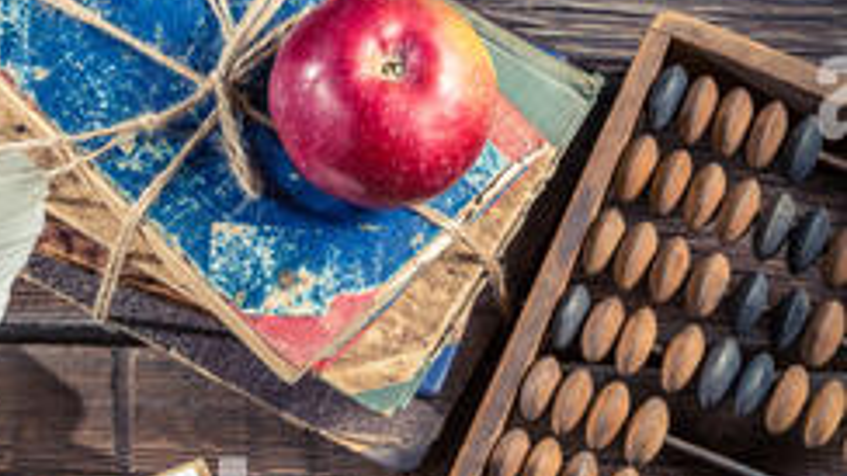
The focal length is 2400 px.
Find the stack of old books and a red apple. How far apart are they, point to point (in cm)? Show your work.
Stack of old books: at (203, 231), depth: about 82.3 cm
Red apple: at (383, 95), depth: about 75.6 cm
Gap in the image plane: about 6.9 cm
Depth gap = 82.3 - 75.6 = 6.7 cm
Distance = sqrt(gap in the image plane^2 + depth gap^2) = sqrt(6.9^2 + 6.7^2) = 9.6 cm
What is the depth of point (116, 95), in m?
0.818
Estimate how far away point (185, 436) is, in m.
0.885
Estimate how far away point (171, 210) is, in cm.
82.2
